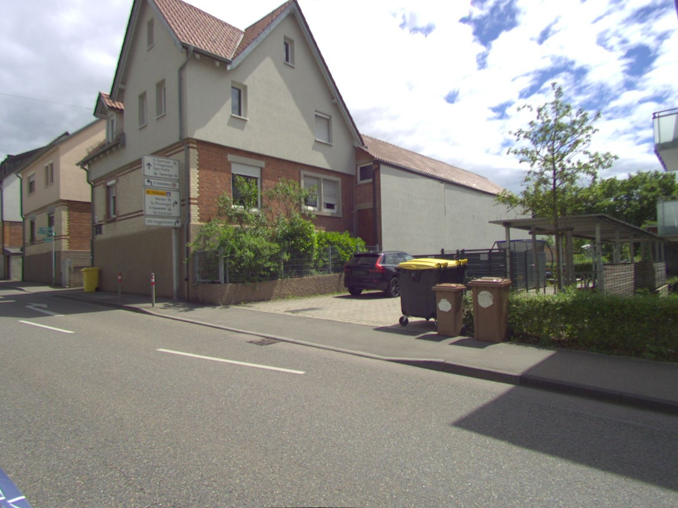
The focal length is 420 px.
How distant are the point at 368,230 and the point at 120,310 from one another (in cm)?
1159

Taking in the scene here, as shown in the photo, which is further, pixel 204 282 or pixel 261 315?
pixel 204 282

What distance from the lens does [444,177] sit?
81.2 feet

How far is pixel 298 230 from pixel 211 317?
5.88 metres

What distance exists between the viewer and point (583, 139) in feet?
29.7

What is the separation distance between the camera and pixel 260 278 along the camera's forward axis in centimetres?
1388

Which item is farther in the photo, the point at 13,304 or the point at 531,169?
the point at 13,304

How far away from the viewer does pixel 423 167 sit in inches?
948

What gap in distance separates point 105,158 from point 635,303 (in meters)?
19.5

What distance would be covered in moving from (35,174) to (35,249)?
469cm

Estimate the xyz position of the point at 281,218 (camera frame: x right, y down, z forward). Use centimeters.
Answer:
(-209, -123, 1508)

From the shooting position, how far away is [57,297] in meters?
16.3

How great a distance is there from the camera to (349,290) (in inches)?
628

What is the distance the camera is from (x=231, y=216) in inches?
584

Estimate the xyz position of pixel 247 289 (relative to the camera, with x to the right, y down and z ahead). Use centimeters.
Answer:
(-295, 110, 1340)

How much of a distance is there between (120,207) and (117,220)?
2.01 ft

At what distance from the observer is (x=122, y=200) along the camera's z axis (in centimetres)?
1740

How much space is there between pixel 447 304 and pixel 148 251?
40.0ft

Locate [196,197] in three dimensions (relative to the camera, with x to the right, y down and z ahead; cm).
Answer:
(-480, -185, 1401)

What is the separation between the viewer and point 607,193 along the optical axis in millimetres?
8136

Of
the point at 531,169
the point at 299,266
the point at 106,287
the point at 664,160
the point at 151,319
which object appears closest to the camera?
the point at 531,169

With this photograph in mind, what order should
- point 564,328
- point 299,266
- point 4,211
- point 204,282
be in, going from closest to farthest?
point 564,328 < point 204,282 < point 299,266 < point 4,211

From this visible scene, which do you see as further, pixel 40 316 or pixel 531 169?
pixel 40 316
